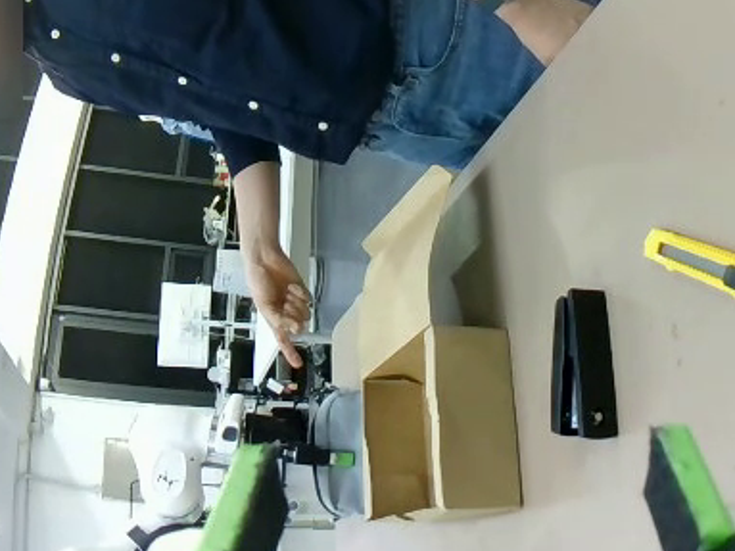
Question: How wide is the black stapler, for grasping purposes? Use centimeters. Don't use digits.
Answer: Five centimetres

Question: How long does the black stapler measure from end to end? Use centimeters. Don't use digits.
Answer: Twelve centimetres

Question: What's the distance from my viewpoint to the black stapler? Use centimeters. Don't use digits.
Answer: Fifty-two centimetres

